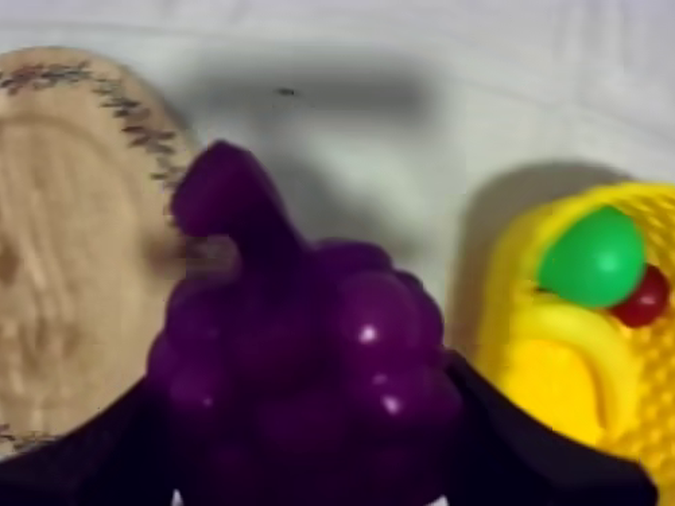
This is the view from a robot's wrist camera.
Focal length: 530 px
The point at column 398, row 237 and the point at column 503, row 364: which one is nearer to the camera? Tell me briefly.
Answer: The point at column 503, row 364, I think.
Tell me the distance from the viewpoint to the point at column 101, row 226. Tell me briefly.
Answer: 32 cm.
I want to know how far the point at column 522, row 370 is from the camera. Answer in a sentence.
Answer: That's 34 cm.
what is distance of the point at column 150, row 171 to the camera
Tell me briefly.
Answer: About 32 cm.
